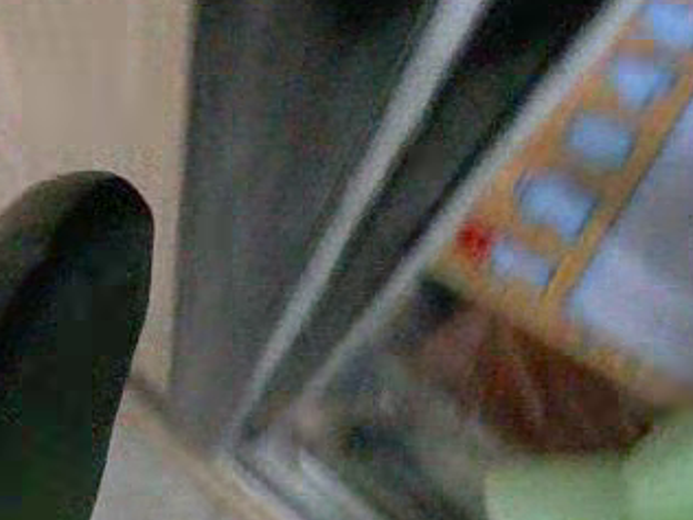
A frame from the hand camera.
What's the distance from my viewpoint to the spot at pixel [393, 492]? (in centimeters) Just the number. 60.0
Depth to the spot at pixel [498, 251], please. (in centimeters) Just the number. 39.9
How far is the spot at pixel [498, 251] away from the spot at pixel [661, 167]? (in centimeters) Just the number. 8.0
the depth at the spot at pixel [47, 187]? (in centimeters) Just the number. 9.2
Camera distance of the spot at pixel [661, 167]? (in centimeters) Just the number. 35.9
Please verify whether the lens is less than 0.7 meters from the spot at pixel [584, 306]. Yes
